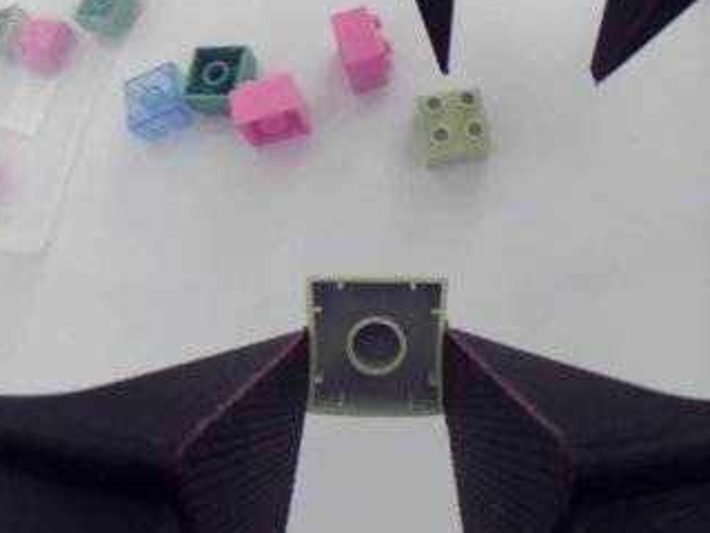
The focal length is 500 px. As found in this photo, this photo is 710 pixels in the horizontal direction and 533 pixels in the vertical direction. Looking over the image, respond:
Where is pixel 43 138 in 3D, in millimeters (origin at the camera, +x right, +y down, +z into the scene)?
(-201, -76, 271)

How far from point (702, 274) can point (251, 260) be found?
0.761 ft

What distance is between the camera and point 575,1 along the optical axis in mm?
244

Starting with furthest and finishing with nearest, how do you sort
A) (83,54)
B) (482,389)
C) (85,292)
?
(83,54)
(85,292)
(482,389)

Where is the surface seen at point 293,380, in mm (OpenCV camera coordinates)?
(-12, 22, 93)

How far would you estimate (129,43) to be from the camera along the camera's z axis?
0.896 ft

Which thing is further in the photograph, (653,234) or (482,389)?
(653,234)

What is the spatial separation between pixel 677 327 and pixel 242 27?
0.952 ft

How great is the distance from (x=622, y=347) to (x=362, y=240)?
0.453 feet

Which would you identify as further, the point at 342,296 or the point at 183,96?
the point at 183,96

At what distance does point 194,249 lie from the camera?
250 mm

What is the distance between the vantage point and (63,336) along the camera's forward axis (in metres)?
0.253

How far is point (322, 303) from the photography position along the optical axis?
0.354ft

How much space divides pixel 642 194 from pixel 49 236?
33.2 centimetres

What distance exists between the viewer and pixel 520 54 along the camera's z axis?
0.243m

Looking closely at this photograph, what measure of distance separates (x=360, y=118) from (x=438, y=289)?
167 millimetres

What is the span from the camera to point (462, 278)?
0.232 metres

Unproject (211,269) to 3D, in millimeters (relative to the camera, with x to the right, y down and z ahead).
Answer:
(-72, 3, 247)

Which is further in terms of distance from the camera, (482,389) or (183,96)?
(183,96)

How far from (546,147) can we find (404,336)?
17.2 cm

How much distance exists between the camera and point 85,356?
25.0cm

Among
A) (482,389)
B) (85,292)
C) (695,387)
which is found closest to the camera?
(482,389)

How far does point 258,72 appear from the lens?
25.9 cm
